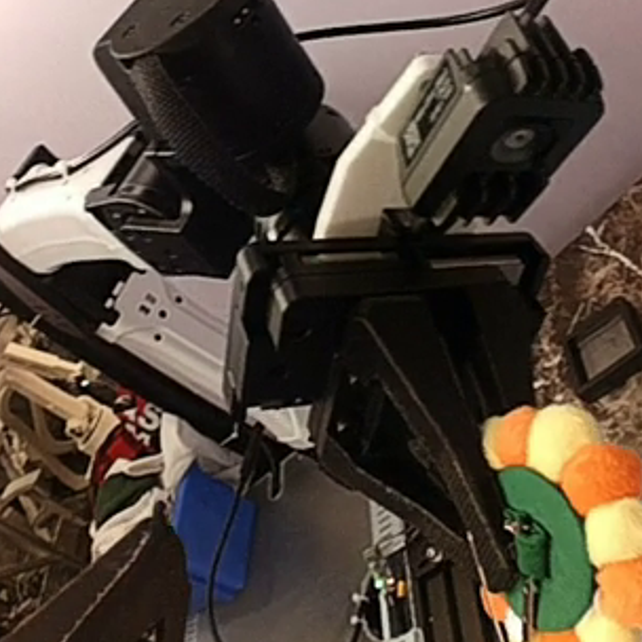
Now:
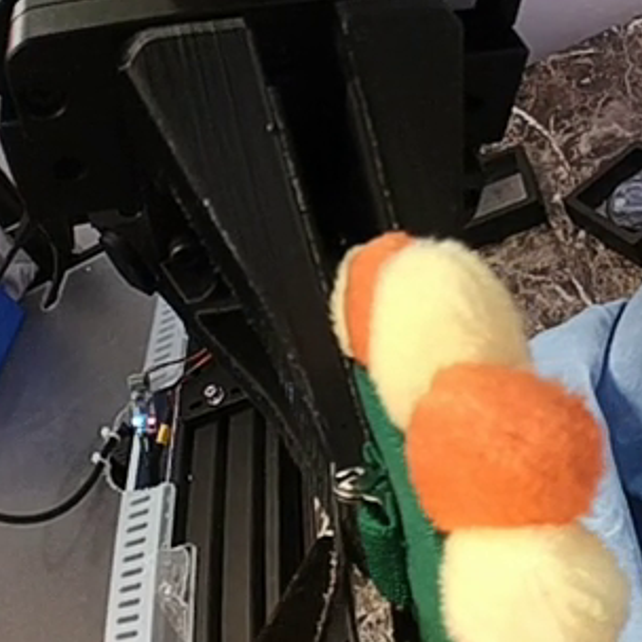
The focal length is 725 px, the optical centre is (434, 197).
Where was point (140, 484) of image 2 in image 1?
[394, 633]
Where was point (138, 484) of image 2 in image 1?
[392, 633]
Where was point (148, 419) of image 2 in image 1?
[387, 580]
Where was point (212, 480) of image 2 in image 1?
[448, 619]
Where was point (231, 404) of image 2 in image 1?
[449, 558]
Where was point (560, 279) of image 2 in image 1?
out of view
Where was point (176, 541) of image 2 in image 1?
out of view
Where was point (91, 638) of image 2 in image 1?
out of view
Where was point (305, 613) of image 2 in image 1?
on the gripper
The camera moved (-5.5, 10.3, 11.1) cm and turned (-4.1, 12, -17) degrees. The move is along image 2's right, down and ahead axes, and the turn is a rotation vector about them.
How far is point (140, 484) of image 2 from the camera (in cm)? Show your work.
Same point in image 1: (394, 633)
Lens distortion: too large to triangulate
Depth ~ 43.8 cm
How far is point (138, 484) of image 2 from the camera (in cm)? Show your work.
Same point in image 1: (392, 633)
Lens distortion: too large to triangulate
Depth ~ 43.9 cm
